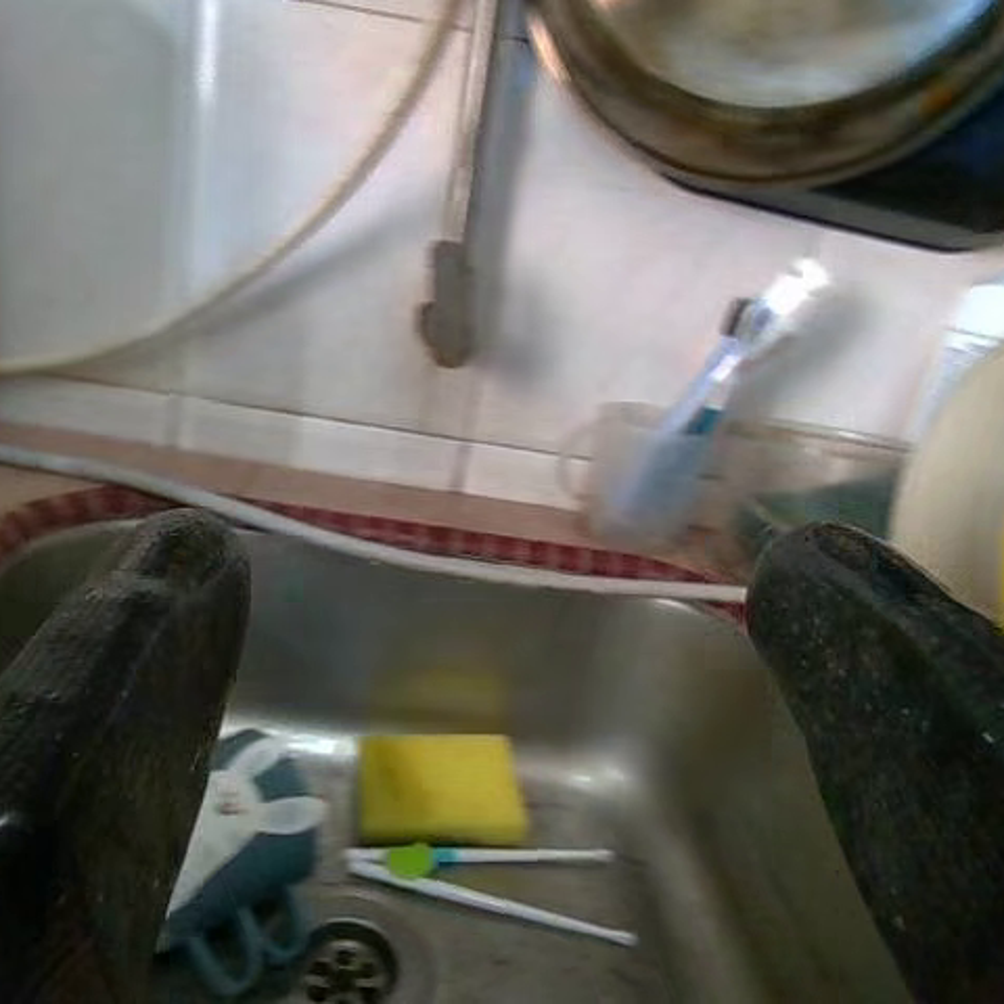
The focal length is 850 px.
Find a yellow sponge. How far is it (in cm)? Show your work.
Position in the image: (440, 789)
Endpoints: (360, 789), (517, 789)
Span in the image = 517 - 360 = 157 px
Physical span: about 9.0 cm
Distance from the camera = focal length * physical span / span in the image = 850 * 9.0 / 157 = 48.7 cm
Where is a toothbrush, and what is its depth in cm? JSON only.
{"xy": [452, 894], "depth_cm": 44.0}
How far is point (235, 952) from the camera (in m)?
0.378
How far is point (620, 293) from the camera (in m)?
0.518
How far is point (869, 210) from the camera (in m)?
0.479
